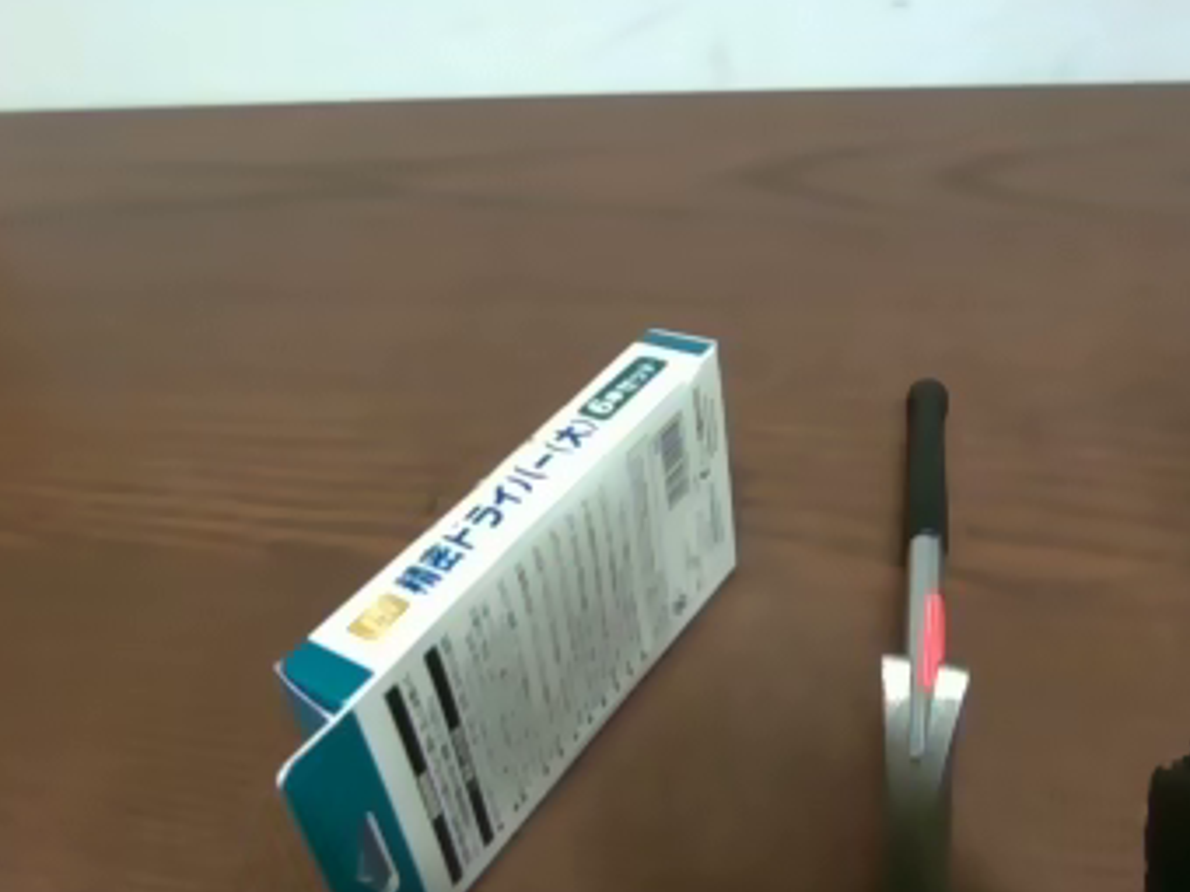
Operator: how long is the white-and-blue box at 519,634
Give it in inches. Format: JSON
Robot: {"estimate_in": 6}
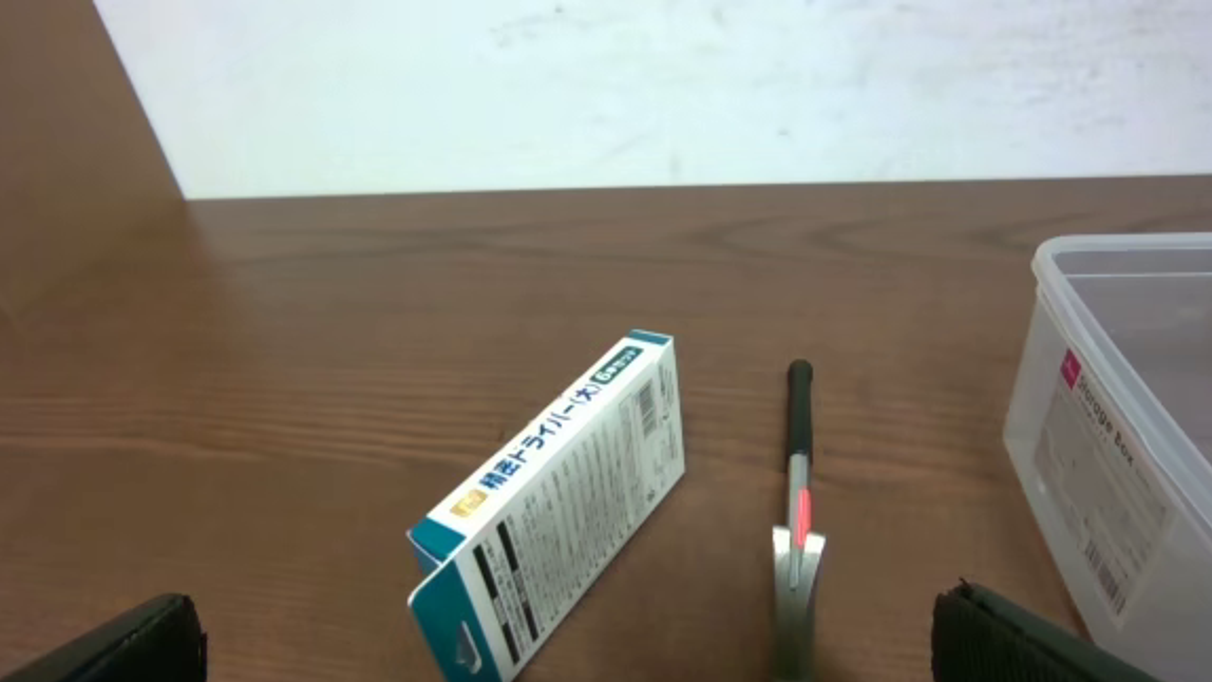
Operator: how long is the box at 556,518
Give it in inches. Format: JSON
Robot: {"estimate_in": 6}
